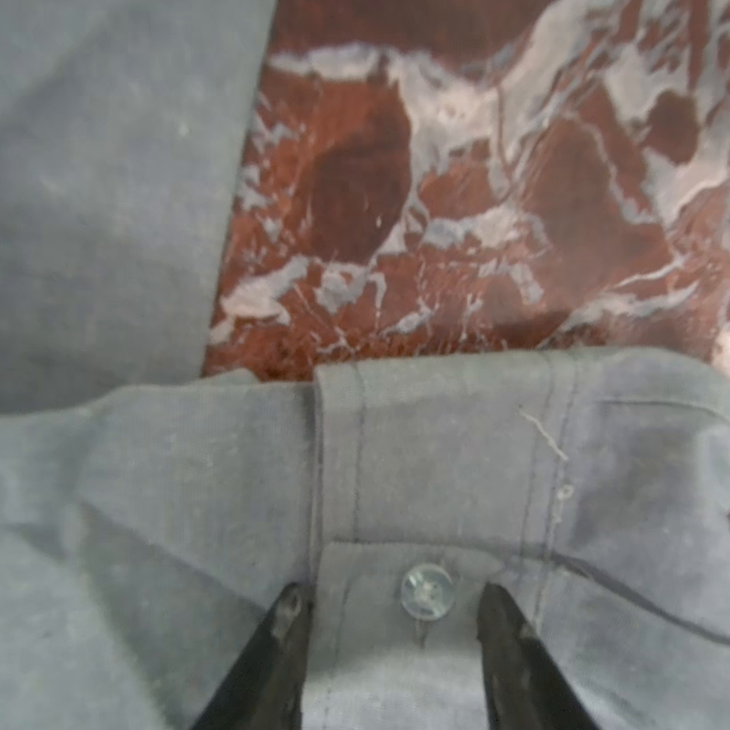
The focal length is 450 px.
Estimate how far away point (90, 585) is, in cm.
8.2
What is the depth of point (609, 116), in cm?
8.8
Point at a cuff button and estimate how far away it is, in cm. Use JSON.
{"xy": [427, 593], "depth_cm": 9.2}
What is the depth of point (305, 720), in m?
0.094
